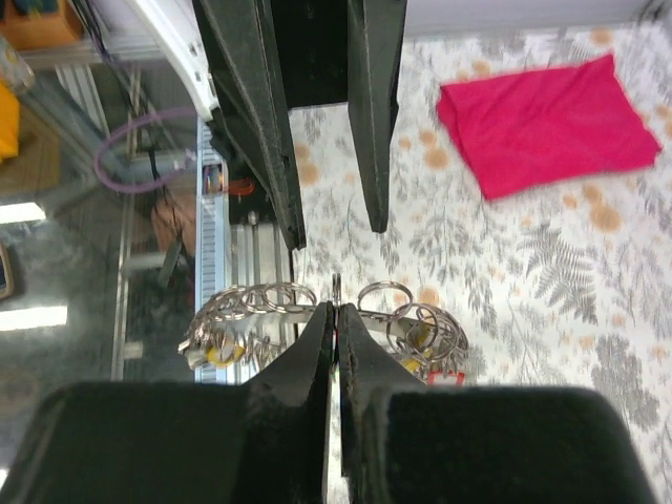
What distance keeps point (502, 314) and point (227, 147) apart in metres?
0.422

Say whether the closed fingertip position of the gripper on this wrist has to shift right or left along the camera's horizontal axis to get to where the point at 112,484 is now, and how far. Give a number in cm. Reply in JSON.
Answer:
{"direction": "left", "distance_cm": 1.6}

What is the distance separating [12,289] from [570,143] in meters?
0.832

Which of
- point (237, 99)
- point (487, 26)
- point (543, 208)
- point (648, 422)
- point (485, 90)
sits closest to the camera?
point (237, 99)

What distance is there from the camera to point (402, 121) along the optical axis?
25.94 inches

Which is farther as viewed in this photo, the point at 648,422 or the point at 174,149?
the point at 174,149

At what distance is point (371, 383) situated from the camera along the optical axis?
0.076 metres

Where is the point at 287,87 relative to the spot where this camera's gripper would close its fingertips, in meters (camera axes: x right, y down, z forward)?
(-0.022, -0.093, 0.031)

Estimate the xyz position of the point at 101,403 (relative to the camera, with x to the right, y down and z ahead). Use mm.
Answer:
(-19, 12, 33)

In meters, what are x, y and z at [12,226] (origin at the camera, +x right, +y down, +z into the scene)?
(-0.472, -0.044, 0.585)

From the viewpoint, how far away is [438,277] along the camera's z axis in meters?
0.571

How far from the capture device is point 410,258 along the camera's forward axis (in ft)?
1.903

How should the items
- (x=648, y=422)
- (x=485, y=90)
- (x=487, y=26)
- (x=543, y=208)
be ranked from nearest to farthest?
1. (x=648, y=422)
2. (x=543, y=208)
3. (x=485, y=90)
4. (x=487, y=26)

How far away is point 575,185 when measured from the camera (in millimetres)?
625

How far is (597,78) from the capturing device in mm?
673

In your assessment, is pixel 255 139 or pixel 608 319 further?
pixel 608 319

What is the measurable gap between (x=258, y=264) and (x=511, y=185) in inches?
15.12

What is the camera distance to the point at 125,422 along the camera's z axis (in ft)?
0.106

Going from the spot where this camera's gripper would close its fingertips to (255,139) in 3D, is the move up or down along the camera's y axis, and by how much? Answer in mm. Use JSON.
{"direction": "up", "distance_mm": 68}

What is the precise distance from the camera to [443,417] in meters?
0.032

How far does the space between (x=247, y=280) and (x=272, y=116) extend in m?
0.452

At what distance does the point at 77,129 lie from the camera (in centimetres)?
64.3

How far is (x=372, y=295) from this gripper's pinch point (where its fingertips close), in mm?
416

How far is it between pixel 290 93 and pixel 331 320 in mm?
112

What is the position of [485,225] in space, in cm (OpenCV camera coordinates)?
(21.3, -4.6, 60.0)

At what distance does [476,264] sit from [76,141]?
0.637m

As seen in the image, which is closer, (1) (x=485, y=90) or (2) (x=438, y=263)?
(2) (x=438, y=263)
